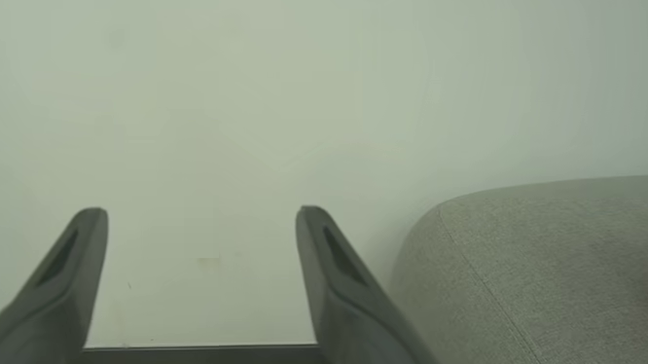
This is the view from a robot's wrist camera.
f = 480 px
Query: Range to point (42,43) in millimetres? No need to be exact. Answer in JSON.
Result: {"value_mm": 539}
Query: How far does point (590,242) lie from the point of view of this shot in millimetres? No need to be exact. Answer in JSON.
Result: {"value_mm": 463}
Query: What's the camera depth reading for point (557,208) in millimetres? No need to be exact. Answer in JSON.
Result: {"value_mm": 528}
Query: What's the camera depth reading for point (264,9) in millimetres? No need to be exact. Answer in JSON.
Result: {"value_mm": 556}
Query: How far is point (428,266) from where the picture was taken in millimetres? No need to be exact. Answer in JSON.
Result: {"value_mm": 529}
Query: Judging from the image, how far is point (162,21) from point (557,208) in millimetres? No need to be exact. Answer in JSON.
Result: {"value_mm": 466}
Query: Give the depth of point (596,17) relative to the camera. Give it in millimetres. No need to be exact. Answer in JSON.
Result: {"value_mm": 593}
